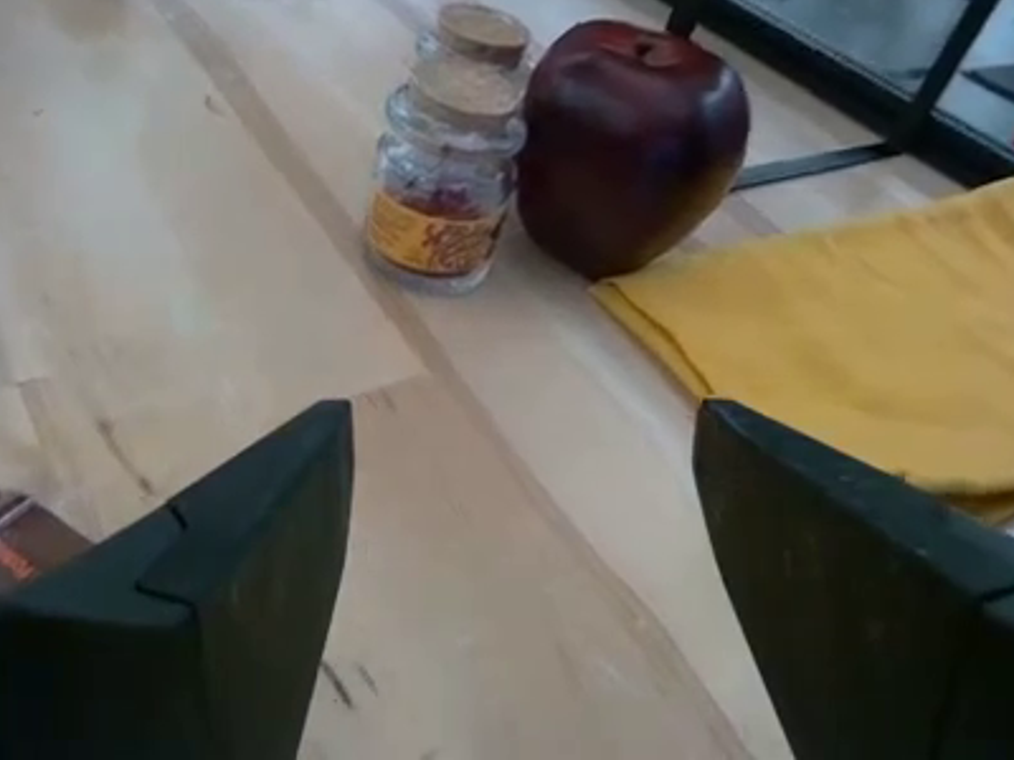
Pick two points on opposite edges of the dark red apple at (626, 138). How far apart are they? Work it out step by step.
True span ≈ 7.4 cm
Opposite edges: (565, 262), (677, 38)
Span in the image = √((677 − 565)² + (262 − 38)²) = 250 px
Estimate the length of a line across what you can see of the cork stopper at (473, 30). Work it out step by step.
True span ≈ 2.8 cm
Opposite edges: (439, 19), (526, 48)
Span in the image = √((526 − 439)² + (48 − 19)²) = 92 px
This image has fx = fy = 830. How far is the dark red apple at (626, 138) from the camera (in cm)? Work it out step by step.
Distance from the camera = focal length × true span ÷ span in the image = 830 × 7.4 ÷ 250 = 24.6 cm
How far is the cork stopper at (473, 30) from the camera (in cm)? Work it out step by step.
Distance from the camera = focal length × true span ÷ span in the image = 830 × 2.8 ÷ 92 = 25.3 cm
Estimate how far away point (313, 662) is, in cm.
8.5
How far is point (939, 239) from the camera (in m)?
0.325
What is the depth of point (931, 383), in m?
0.253
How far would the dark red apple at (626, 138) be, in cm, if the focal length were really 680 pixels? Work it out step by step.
Distance from the camera = focal length × true span ÷ span in the image = 680 × 7.4 ÷ 250 = 20.1 cm
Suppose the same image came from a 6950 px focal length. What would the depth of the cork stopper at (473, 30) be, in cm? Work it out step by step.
Distance from the camera = focal length × true span ÷ span in the image = 6950 × 2.8 ÷ 92 = 211.5 cm
